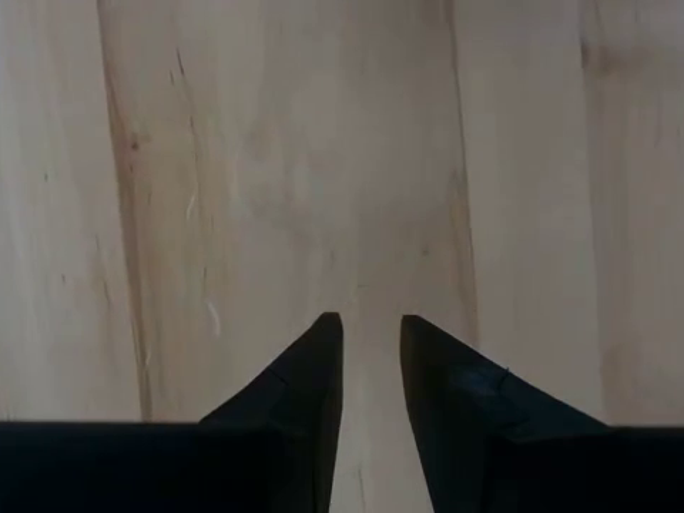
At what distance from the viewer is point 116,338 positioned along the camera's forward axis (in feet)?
0.610

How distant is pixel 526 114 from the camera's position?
17.5 centimetres

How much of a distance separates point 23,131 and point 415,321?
179mm

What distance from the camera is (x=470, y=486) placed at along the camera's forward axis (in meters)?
0.068

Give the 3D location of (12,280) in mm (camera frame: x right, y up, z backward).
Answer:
(-136, -10, -187)

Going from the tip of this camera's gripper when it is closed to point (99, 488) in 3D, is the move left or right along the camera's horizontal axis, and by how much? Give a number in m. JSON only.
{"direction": "left", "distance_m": 0.028}

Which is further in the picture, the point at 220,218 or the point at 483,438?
the point at 220,218

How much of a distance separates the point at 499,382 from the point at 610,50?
0.159 metres

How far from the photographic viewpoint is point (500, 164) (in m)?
0.176

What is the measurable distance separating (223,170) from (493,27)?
0.117m

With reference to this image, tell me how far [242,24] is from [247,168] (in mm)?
56

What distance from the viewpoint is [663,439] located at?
0.036m

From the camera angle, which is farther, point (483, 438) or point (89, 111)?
point (89, 111)

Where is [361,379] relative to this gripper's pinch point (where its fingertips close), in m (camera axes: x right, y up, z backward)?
(-0.002, -0.029, -0.073)

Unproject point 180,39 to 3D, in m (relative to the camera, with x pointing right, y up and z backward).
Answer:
(-0.063, 0.085, -0.180)

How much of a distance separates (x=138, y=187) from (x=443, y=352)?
0.148 metres

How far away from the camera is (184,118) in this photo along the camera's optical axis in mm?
181

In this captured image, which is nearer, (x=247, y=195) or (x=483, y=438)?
(x=483, y=438)

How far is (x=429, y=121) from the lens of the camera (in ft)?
0.580

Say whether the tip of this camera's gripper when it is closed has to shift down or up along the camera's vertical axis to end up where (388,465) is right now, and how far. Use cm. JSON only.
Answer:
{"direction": "down", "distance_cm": 6.3}

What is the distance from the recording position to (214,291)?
183 mm

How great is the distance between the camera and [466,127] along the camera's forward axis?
0.176 meters

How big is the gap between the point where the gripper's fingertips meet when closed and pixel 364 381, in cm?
7.8

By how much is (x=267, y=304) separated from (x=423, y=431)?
10.5 centimetres

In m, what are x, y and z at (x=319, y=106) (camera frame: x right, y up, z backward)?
(-0.009, 0.058, -0.178)
